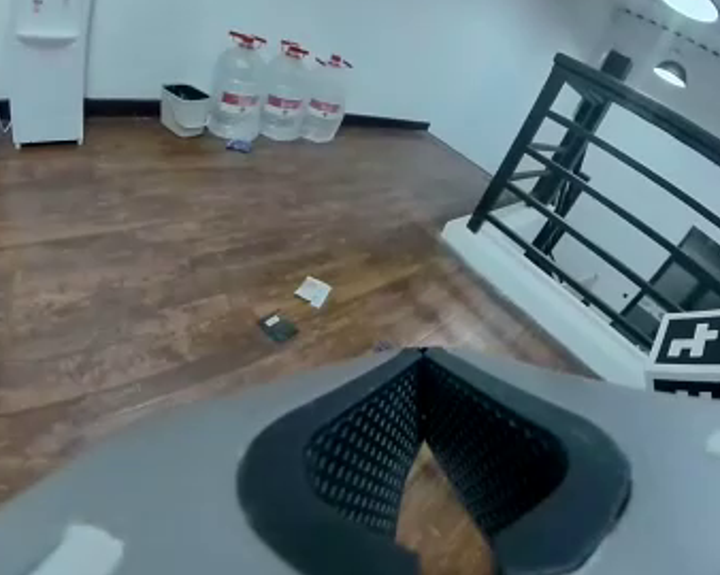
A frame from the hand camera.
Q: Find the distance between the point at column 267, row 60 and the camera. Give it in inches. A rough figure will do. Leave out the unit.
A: 55
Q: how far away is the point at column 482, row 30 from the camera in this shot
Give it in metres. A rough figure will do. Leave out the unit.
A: 2.11
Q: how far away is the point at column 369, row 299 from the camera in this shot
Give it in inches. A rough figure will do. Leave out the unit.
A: 44
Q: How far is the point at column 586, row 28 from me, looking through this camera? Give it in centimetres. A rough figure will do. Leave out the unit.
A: 295
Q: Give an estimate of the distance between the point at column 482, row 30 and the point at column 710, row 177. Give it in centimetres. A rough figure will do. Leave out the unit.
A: 415
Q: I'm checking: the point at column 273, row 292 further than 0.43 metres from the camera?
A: yes
